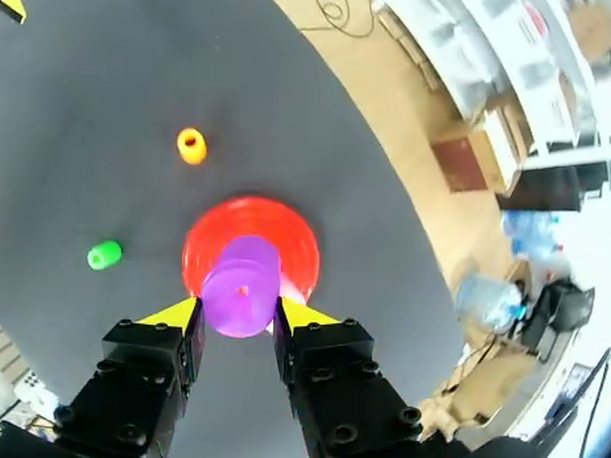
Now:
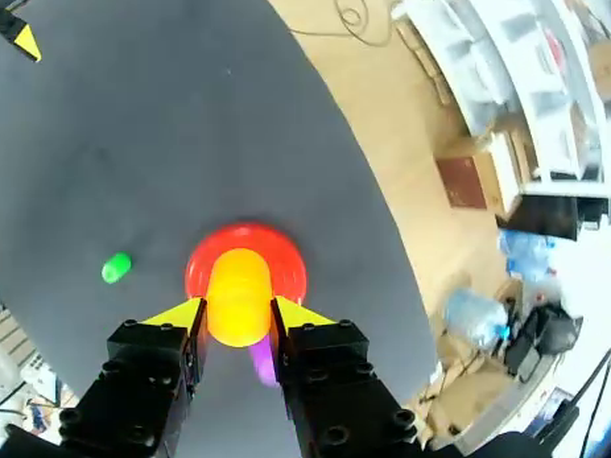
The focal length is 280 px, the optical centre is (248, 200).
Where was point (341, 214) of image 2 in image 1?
[348, 180]
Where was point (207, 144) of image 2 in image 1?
[199, 114]
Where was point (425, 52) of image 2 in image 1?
[409, 39]
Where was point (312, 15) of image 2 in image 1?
[295, 11]
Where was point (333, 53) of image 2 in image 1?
[318, 47]
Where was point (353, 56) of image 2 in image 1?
[338, 48]
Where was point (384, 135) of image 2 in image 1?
[377, 124]
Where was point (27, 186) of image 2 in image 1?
[10, 178]
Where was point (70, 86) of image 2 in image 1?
[55, 71]
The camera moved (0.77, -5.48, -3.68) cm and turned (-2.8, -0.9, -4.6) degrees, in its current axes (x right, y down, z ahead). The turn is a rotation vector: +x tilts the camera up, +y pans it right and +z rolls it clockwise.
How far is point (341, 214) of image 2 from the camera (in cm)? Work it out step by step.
Same point in image 1: (348, 180)
Lens distortion: small
Corrected for the turn = (348, 180) rotated by (2.8, 0.9, 4.6) degrees = (355, 174)
Disparity in y = 174 - 214 = -40 px
Pixels from centre = 174 - 200 = -26 px
Depth = (focal length * move down - pixels from centre * move ahead) / disparity = (280 * (-5.48) - (-26) * (-3.68)) / (-40) = (-1534.4 - 95.68) / (-40) = -1630.08 / (-40) = 40.8 cm
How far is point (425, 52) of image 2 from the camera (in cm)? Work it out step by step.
Same point in image 1: (409, 39)
Lens distortion: too large to triangulate
Depth ~ 117.1 cm
